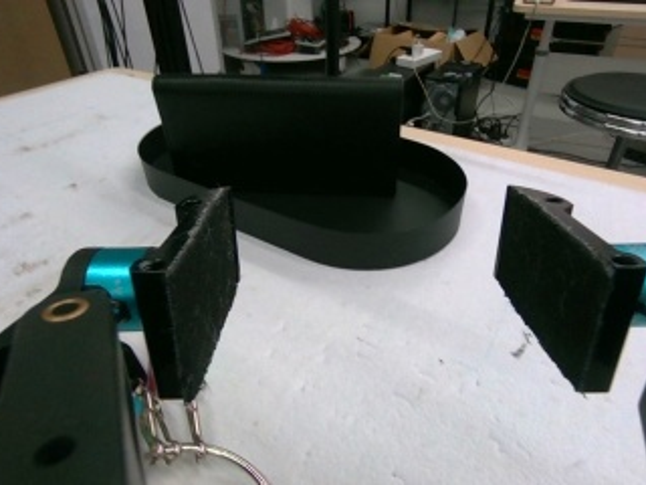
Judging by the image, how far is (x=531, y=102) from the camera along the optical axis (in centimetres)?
161.2

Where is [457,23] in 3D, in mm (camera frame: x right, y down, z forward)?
(893, -1453, 2873)

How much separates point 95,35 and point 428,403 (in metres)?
2.164

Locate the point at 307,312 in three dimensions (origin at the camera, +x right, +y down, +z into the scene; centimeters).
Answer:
(-0.9, 4.1, 26.0)

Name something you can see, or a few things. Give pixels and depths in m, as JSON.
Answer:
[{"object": "tray", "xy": [380, 243], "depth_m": 0.274}]

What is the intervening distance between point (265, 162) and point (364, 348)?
182 mm

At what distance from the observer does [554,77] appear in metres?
1.573

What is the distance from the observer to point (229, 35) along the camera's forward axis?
288.1cm

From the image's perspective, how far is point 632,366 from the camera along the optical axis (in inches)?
8.71

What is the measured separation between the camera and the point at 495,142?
6.141ft

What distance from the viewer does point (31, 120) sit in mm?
532

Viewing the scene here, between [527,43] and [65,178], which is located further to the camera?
[527,43]

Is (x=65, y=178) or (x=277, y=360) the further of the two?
(x=65, y=178)

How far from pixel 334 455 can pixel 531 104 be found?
1.735 metres

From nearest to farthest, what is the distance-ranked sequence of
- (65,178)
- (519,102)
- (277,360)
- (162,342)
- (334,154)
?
(162,342)
(277,360)
(334,154)
(65,178)
(519,102)

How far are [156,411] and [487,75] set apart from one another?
9.009ft

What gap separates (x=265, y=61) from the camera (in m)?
2.895

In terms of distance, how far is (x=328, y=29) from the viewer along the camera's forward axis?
356mm
